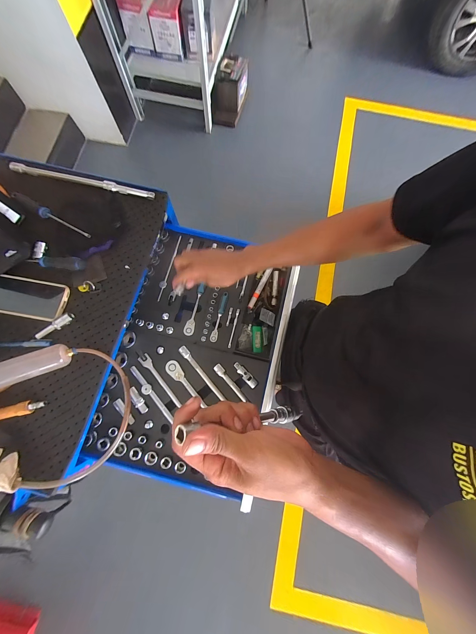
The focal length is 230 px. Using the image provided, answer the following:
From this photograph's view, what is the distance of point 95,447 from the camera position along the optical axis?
1.682ft

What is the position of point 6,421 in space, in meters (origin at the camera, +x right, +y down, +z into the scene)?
(-0.446, 0.203, 0.444)

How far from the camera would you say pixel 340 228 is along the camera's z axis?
399mm

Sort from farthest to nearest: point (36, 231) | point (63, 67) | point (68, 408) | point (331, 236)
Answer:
point (63, 67), point (36, 231), point (68, 408), point (331, 236)

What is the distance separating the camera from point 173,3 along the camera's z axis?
1367mm

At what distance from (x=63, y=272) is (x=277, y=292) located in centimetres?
51.5

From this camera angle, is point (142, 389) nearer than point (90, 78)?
Yes

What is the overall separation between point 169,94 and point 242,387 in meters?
2.147

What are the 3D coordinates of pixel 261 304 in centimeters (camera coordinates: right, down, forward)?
(6.1, -3.2, 61.5)

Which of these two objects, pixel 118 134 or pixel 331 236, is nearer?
pixel 331 236

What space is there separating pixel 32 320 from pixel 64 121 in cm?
203.5

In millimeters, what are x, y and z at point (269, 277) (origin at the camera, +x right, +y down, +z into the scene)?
(84, -105, 632)

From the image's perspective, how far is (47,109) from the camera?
5.249 ft

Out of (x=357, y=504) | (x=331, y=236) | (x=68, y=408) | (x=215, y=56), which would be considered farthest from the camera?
(x=215, y=56)

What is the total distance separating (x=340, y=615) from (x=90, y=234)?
6.261 ft

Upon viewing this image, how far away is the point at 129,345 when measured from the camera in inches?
22.38

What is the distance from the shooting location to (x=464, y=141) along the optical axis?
1.877m

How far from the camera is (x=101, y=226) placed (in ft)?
1.786

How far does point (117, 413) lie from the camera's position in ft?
1.740

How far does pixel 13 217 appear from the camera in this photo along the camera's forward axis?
52.5 cm

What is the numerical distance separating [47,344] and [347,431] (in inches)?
23.00

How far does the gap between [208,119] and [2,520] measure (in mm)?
2269

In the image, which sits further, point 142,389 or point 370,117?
point 370,117
